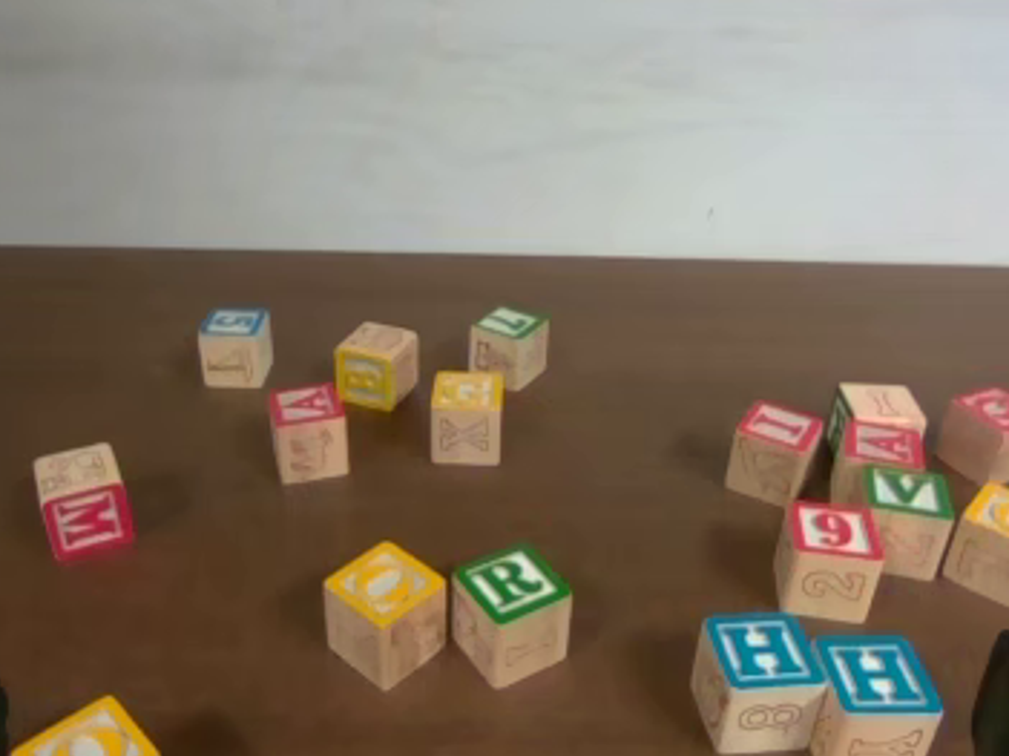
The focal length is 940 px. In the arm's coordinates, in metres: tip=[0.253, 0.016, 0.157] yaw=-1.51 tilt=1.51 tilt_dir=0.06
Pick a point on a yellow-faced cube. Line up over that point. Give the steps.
Yellow-faced cube: pixel (386, 613)
Where the gripper would land: below the image
Error right in the image ≈ -0.021 m
Error up in the image ≈ 0.160 m
Image right, in the arm's axes = (cos(yaw), sin(yaw)) = (cos(-1.51), sin(-1.51)) = (0.061, -0.998)
Image up, in the arm's axes = (-sin(yaw), cos(yaw)) = (0.998, 0.061)
Move = error right × image right + error up × image up = -0.021 × (0.061, -0.998) + 0.160 × (0.998, 0.061) = (0.158, 0.031) m
New position = tip + move = (0.253, 0.016) + (0.158, 0.031) = (0.411, 0.047) m
Distance to move = √(0.158² + 0.031²) = 0.161 m
Lined up before the move (within 0.02 m)? 0.161 ≥ 0.02, so no
